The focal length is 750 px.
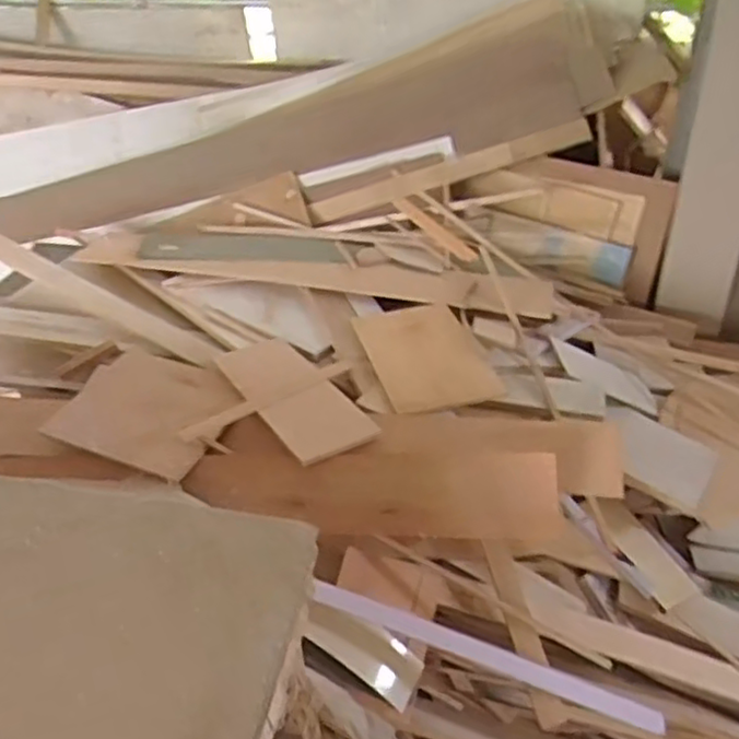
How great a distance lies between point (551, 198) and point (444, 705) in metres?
1.273

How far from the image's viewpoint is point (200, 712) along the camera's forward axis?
0.687 meters

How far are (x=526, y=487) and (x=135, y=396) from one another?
2.424 ft

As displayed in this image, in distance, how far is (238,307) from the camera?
1.605m

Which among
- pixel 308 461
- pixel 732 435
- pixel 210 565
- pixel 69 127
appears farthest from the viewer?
pixel 69 127

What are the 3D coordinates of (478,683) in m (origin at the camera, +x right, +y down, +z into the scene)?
(0.179, 0.518, 1.237)

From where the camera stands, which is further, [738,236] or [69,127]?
[69,127]

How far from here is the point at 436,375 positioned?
136.1 centimetres

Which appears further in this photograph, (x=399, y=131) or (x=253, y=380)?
(x=399, y=131)

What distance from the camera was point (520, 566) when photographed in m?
1.332

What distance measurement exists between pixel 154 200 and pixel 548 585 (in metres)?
1.628

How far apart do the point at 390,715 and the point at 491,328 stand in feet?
2.421

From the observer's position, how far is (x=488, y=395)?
1.300 m

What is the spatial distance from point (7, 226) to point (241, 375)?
4.262 ft

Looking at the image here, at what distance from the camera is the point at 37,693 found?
0.717m

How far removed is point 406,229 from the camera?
1.827 meters

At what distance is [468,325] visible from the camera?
1501 mm

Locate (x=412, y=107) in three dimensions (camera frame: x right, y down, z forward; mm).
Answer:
(117, -711, 2038)

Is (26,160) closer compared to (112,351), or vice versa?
(112,351)

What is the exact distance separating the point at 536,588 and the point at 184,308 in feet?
2.937

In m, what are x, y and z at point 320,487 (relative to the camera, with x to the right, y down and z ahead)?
(-0.078, 0.188, 1.203)

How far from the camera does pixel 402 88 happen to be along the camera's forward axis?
6.750ft

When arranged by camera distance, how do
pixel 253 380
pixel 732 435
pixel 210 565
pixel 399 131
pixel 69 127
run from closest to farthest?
1. pixel 210 565
2. pixel 253 380
3. pixel 732 435
4. pixel 399 131
5. pixel 69 127
